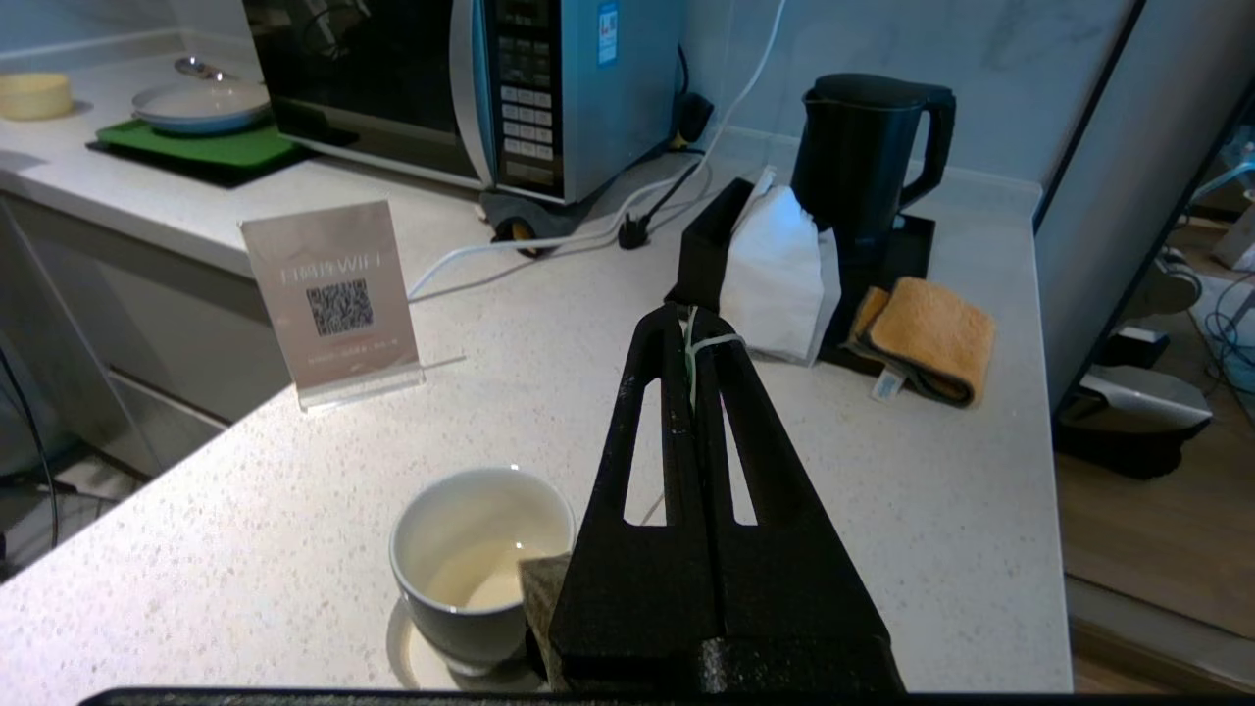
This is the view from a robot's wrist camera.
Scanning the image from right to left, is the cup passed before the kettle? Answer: No
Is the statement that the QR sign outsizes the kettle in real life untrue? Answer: Yes
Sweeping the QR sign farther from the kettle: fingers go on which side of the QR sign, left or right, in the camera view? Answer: Right
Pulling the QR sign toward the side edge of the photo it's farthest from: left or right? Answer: Right
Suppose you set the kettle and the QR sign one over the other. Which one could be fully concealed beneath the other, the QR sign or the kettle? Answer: The QR sign
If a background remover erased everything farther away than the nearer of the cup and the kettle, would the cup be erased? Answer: No
